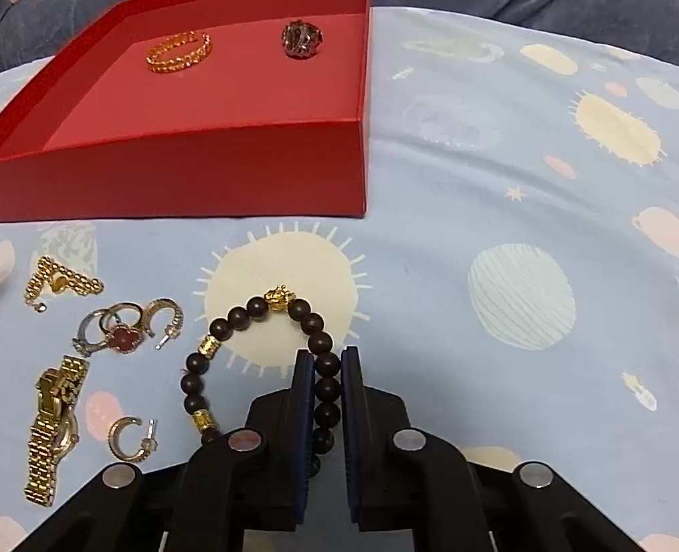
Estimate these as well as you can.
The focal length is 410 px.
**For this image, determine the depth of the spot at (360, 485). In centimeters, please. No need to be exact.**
7cm

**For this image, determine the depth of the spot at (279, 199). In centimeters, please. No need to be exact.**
17cm

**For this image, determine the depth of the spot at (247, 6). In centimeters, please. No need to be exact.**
30cm

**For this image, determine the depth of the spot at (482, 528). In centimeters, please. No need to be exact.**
5cm

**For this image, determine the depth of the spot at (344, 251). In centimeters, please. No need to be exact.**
17cm

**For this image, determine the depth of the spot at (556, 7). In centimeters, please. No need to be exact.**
55cm

